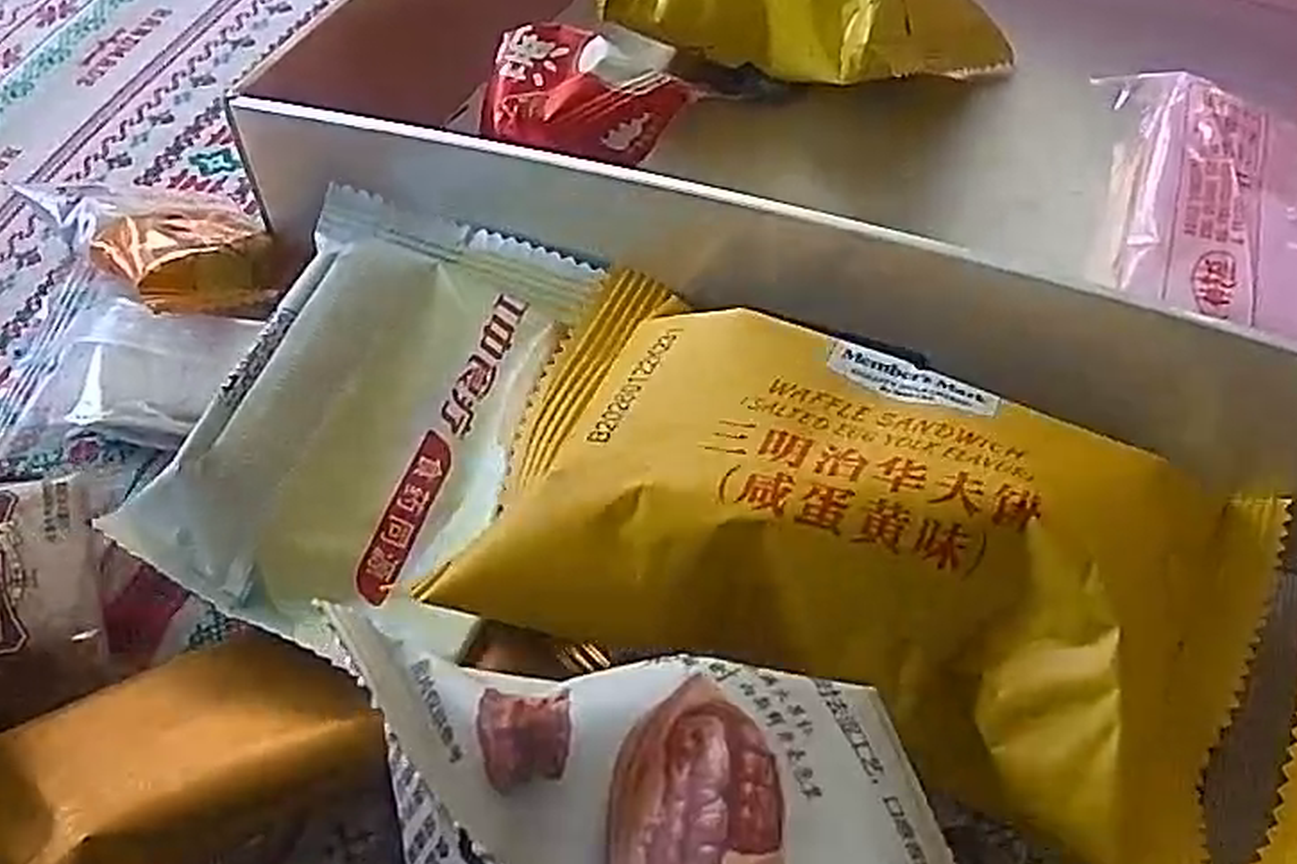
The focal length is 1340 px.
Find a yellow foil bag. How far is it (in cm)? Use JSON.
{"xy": [732, 482], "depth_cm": 16.4}
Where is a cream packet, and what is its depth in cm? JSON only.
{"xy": [355, 449], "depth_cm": 20.3}
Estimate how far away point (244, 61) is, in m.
0.337
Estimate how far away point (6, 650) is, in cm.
18.4
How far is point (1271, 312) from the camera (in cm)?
20.1
